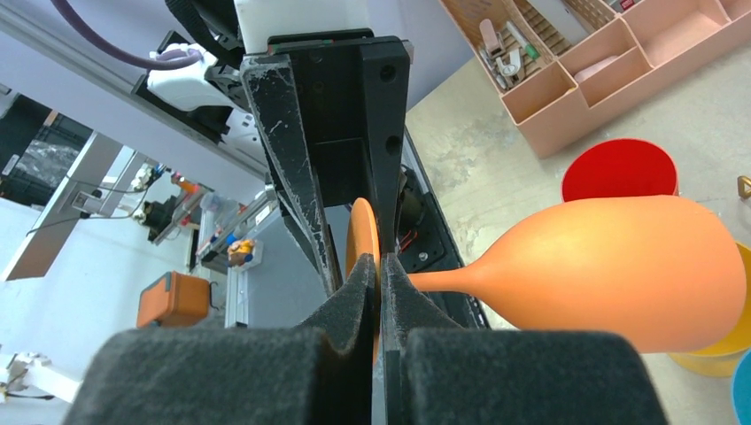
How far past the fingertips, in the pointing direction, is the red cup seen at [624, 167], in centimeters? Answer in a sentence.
Only counting the approach direction, the red cup seen at [624, 167] is forward of the fingertip plane by 16.5 cm.
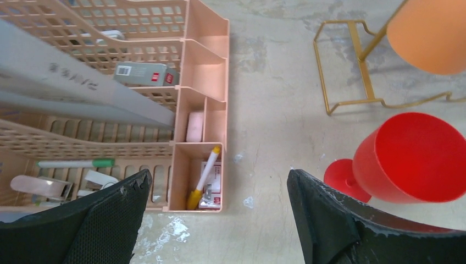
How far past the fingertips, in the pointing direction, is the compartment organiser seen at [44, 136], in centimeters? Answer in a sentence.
Only counting the approach direction, the compartment organiser seen at [44, 136] is forward of the fingertip plane by 9.8 cm.
